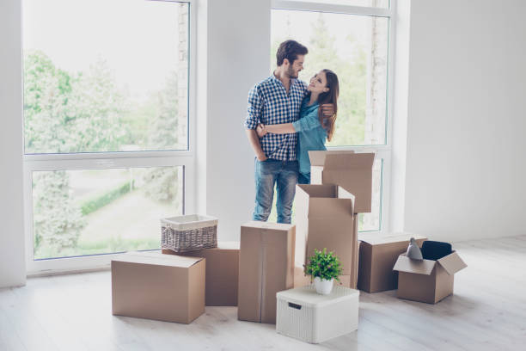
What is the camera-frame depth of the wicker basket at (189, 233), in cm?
329.1
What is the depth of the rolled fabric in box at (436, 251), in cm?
371.1
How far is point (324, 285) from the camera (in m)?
2.996
